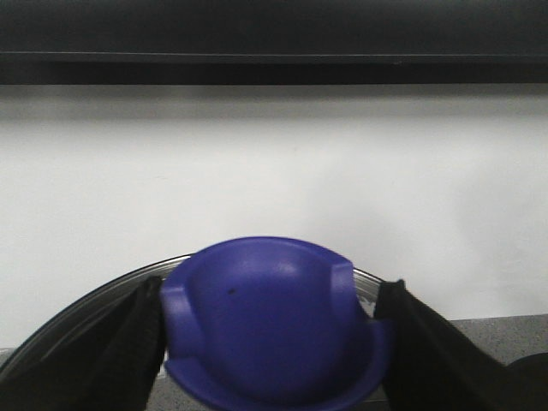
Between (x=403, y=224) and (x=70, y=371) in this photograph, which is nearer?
(x=70, y=371)

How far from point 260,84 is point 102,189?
0.632ft

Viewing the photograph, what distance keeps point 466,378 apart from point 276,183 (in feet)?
1.151

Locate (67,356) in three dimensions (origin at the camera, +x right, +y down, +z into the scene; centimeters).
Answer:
(-3.5, 2.8, 7.2)

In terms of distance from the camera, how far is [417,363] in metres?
0.084

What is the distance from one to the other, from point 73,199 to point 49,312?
0.479ft

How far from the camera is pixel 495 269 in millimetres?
494

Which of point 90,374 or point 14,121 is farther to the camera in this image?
point 14,121

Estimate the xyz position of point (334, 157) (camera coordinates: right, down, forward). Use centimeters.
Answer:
(5.8, -3.0, 41.1)

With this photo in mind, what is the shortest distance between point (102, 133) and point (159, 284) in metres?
0.307

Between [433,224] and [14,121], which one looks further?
[433,224]

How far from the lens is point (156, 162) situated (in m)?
0.391

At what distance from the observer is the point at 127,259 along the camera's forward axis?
43.7cm

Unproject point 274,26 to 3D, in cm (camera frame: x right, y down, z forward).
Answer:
(0.0, -11.5, 30.1)

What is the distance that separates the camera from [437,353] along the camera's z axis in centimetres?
7.6

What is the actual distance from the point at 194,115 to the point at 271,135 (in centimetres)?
7.2

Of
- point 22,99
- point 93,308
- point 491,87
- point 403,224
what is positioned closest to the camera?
point 93,308

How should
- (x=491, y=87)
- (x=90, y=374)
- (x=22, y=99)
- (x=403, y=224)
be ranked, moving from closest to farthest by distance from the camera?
(x=90, y=374) < (x=22, y=99) < (x=491, y=87) < (x=403, y=224)

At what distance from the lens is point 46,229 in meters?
0.410

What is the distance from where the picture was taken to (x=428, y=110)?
1.314 ft

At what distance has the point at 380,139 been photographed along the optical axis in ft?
1.337

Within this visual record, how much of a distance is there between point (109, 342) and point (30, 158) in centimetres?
35.7

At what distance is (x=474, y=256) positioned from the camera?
1.583 feet
